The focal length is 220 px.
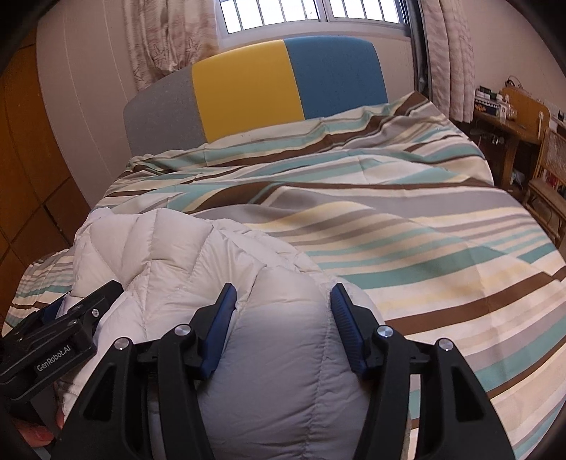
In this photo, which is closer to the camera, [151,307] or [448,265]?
[151,307]

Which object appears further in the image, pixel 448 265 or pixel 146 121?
pixel 146 121

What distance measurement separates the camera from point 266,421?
0.062 metres

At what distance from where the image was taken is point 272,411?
6.5 cm

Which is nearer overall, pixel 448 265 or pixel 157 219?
pixel 157 219

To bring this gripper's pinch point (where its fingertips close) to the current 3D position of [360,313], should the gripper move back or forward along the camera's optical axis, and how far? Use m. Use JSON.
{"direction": "back", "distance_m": 0.038}

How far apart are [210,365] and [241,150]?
2.422 ft

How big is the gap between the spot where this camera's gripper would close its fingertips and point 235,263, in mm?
37

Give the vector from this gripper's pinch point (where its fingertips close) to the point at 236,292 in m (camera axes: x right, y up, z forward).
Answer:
(-0.027, 0.006, -0.010)

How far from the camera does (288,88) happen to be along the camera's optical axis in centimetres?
67.5

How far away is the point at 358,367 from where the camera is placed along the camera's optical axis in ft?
0.226

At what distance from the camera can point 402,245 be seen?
0.194 metres

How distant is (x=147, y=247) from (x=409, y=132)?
2.423ft

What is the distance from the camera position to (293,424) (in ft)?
0.201

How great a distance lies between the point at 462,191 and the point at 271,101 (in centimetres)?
69.7

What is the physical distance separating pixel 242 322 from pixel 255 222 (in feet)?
0.631

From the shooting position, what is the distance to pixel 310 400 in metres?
0.069

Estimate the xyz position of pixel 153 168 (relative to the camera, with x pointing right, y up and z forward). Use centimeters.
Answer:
(-49.8, 26.3, 70.4)

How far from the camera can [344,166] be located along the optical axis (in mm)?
431

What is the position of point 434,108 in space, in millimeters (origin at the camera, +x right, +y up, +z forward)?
(512, 439, 512)

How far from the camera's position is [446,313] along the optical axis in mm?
148

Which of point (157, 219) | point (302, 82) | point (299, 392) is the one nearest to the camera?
point (299, 392)

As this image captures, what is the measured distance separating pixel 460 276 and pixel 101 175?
5.970 ft

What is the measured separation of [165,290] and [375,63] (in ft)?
3.370

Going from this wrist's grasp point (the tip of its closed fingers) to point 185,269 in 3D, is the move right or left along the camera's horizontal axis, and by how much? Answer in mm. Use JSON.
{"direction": "left", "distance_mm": 61}

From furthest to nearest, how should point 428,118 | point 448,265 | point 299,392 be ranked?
point 428,118 → point 448,265 → point 299,392

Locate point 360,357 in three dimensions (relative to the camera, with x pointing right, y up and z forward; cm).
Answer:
(2.9, -4.5, 7.0)
